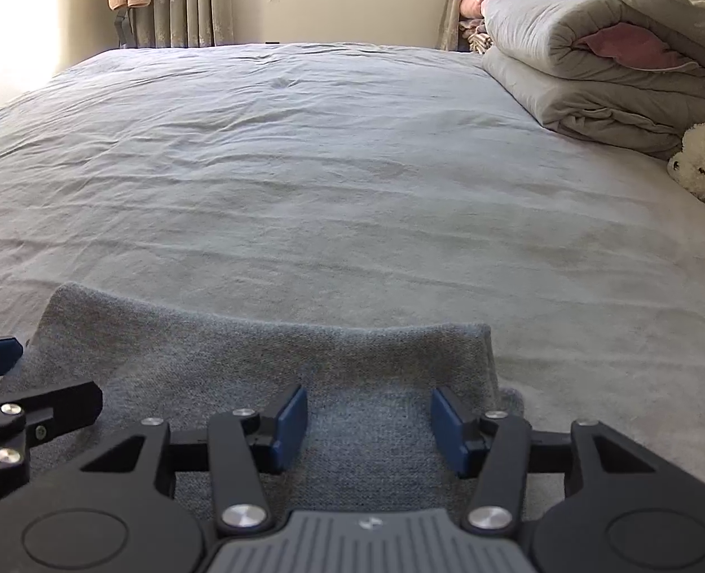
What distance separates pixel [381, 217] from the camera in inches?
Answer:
Roughly 13 in.
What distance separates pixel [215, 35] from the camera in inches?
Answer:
Close to 80 in.
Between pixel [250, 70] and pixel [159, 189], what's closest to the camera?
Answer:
Going with pixel [159, 189].
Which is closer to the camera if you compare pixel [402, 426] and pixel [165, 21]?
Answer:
It's pixel [402, 426].
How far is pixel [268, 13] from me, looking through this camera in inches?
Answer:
I'd say 81 in.
